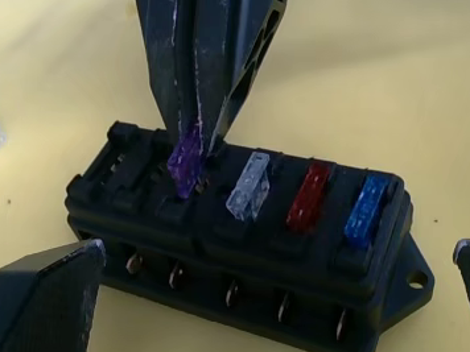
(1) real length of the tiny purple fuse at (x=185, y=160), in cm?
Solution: It's 1.7 centimeters long.
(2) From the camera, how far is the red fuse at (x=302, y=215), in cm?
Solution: Around 13.1 centimeters.
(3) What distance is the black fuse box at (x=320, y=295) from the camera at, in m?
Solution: Its depth is about 0.128 meters.
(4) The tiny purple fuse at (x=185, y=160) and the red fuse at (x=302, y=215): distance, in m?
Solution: 0.033 meters or so.
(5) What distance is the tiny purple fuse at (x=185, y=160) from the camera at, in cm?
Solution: It's about 13.5 centimeters away.
